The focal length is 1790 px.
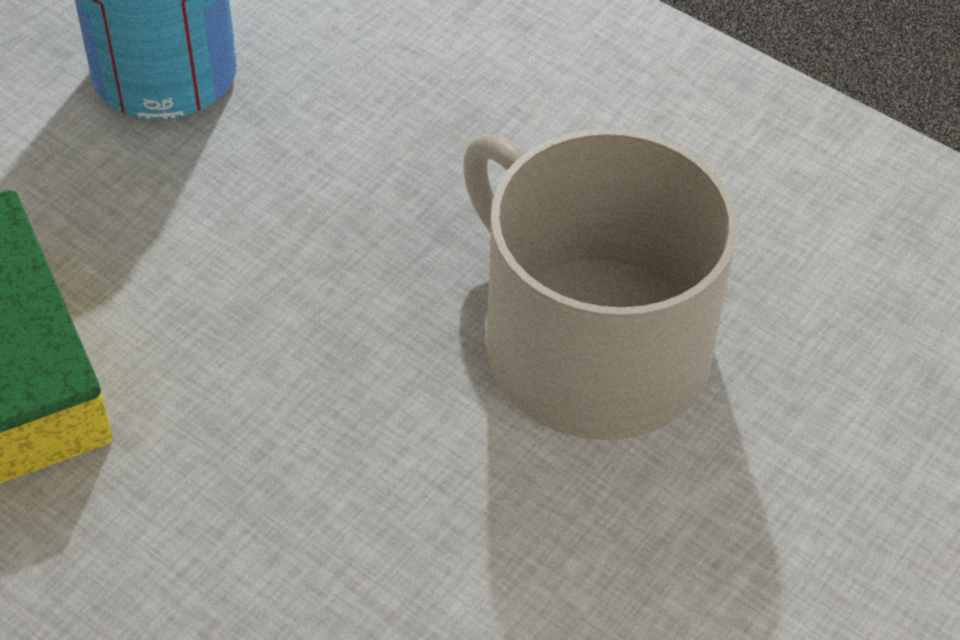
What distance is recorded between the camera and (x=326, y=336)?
0.722 meters

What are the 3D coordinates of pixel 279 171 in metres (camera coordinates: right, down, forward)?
(-0.087, -0.065, 0.777)

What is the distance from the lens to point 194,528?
2.183 ft

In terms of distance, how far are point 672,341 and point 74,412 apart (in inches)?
8.76

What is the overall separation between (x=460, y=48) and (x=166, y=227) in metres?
0.167

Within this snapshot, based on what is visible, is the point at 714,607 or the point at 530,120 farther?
the point at 530,120

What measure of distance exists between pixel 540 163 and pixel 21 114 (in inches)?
10.05

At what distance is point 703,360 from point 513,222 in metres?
0.091

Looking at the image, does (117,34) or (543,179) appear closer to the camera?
(543,179)

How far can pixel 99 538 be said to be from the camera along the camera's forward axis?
0.662 metres

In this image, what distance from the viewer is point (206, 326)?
724 millimetres

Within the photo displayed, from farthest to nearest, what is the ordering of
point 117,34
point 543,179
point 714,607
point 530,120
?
point 530,120 > point 117,34 > point 543,179 > point 714,607

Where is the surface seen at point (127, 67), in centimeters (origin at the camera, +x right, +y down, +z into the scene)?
(-15.1, -10.8, 76.4)

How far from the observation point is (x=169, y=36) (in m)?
0.751

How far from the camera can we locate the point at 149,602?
646 millimetres

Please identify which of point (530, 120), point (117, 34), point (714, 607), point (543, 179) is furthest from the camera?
point (530, 120)

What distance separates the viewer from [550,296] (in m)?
0.635

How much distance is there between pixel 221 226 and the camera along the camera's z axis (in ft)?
2.484

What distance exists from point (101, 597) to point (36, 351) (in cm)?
9.6

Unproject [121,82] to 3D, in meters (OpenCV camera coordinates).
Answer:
(-0.155, -0.103, 0.773)

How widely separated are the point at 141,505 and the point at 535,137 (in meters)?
0.246

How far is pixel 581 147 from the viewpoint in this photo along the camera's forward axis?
0.689 metres
